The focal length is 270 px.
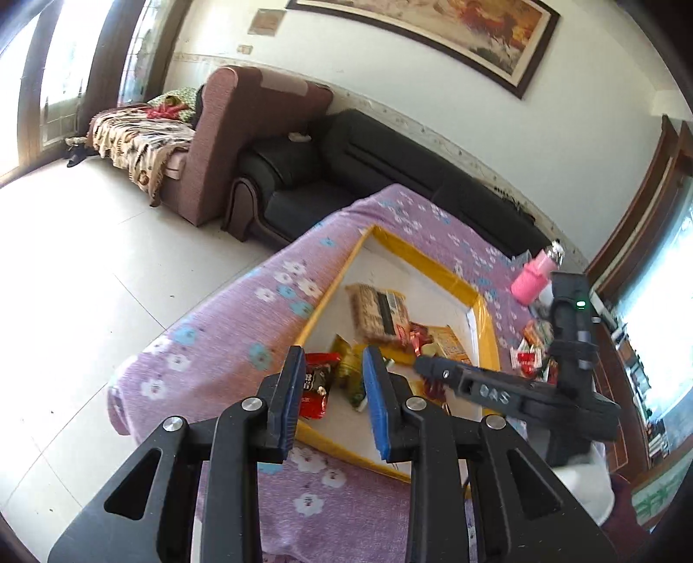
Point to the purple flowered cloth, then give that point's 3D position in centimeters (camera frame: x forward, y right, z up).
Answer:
[224,329], at (21.2, -9.3, -3.8)

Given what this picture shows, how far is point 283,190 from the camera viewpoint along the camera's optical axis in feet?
4.147

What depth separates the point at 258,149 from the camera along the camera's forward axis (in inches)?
47.70

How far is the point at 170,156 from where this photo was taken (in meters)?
1.153

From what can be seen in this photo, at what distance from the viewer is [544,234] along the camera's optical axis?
1489 millimetres

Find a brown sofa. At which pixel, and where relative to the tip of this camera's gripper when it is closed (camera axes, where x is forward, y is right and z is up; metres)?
(224, 130), offset (0.889, -0.507, 0.752)

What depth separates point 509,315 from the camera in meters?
0.485

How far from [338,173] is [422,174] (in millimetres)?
521

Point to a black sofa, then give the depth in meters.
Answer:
[303,181], 1.389 meters

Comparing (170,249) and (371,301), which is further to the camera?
(170,249)

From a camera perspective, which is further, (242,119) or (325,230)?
(242,119)

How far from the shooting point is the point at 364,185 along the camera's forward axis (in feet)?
4.956

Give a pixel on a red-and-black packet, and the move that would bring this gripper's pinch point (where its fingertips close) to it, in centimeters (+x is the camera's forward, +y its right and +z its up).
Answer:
(318, 384), offset (6.2, -1.1, -4.1)

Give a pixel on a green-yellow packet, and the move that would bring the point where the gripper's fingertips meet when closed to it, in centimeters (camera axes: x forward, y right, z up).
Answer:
[350, 368], offset (7.5, 1.3, -3.2)

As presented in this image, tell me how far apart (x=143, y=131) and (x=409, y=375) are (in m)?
1.986

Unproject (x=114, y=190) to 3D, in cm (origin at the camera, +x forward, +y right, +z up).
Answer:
(127.3, -149.2, 63.9)

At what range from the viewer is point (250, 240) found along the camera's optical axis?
149.4cm

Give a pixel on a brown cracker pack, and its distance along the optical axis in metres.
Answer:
(379,312), 0.288 metres

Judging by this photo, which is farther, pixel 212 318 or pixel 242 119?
pixel 242 119

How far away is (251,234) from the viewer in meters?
1.442

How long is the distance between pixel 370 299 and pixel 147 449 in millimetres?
268

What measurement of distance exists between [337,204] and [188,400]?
134.0cm

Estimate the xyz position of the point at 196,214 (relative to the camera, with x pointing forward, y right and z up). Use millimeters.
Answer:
(1303, -754, 387)
